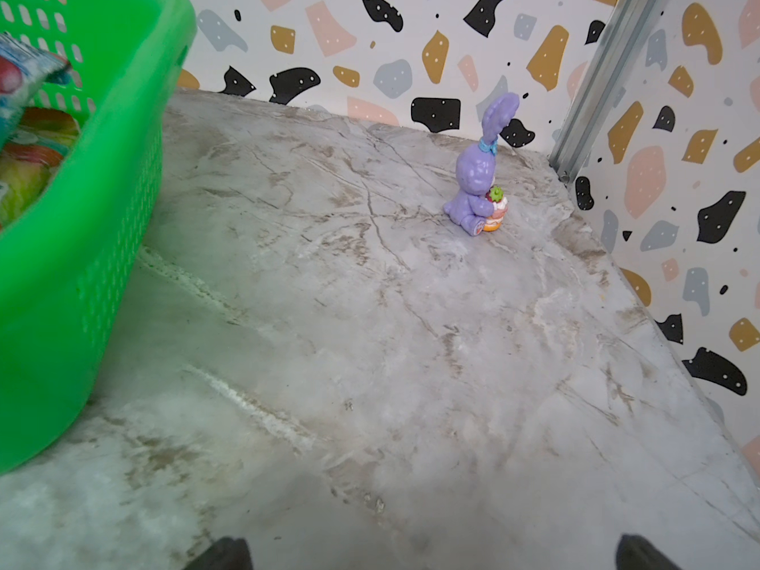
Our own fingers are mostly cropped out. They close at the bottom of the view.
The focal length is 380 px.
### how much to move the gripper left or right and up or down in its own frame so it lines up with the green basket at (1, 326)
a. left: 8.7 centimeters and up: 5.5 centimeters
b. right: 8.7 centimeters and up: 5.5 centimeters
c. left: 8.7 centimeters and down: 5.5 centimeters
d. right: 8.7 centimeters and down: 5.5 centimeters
a

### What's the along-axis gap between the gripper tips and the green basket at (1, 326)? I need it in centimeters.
0.6 centimeters

